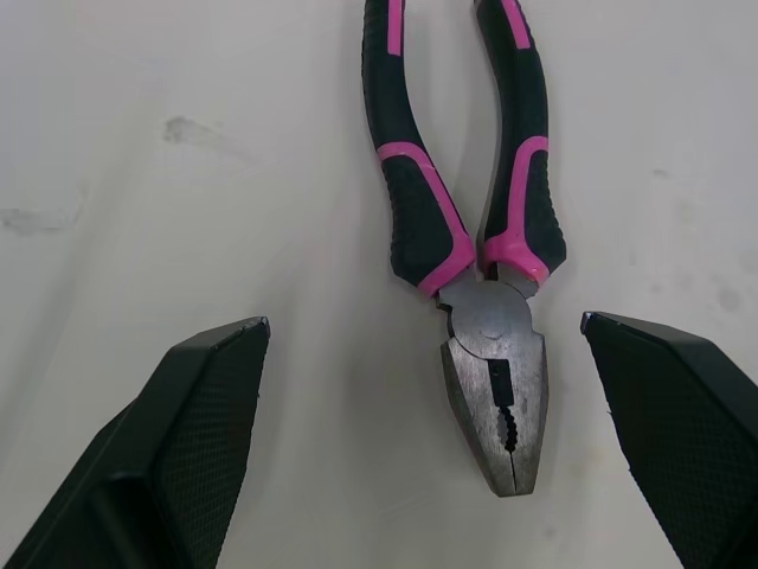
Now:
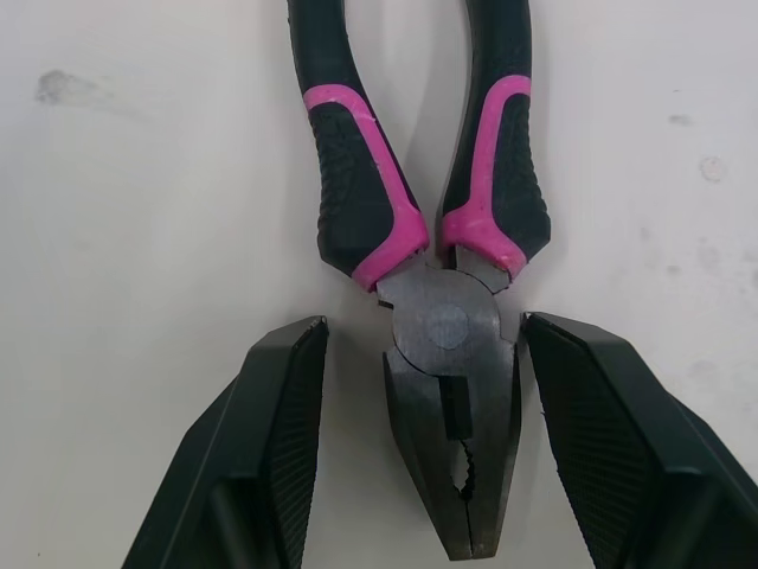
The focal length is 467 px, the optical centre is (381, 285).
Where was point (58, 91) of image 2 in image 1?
[180, 133]
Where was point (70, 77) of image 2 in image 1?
[190, 123]
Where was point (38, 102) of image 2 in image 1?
[165, 141]
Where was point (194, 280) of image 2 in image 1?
[285, 286]
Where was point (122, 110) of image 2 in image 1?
[230, 150]
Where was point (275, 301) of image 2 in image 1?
[349, 305]
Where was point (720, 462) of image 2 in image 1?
on the gripper
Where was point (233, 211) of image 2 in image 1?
[317, 234]
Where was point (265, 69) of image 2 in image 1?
[343, 125]
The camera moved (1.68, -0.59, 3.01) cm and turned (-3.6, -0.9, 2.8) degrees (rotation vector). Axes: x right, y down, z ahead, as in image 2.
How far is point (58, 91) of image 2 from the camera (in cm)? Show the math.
In image 1: (180, 133)
Lens distortion: small
Without the rotation = (180, 133) rotated by (3.6, 0.9, -2.8) degrees = (176, 111)
Disparity in x = 176 - 58 = 118 px
Pixels from centre = 176 - 381 = -205 px
Depth = (focal length * move right - pixels from centre * move ahead) / disparity = (467 * 1.68 - (-205) * 3.01) / 118 = (784.56 - (-617.05)) / 118 = 1401.61 / 118 = 11.9 cm
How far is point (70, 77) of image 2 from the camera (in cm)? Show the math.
In image 1: (190, 123)
Lens distortion: small
Without the rotation = (190, 123) rotated by (3.6, 0.9, -2.8) degrees = (186, 100)
Disparity in x = 186 - 70 = 116 px
Pixels from centre = 186 - 381 = -195 px
Depth = (focal length * move right - pixels from centre * move ahead) / disparity = (467 * 1.68 - (-195) * 3.01) / 116 = (784.56 - (-586.95)) / 116 = 1371.51 / 116 = 11.8 cm
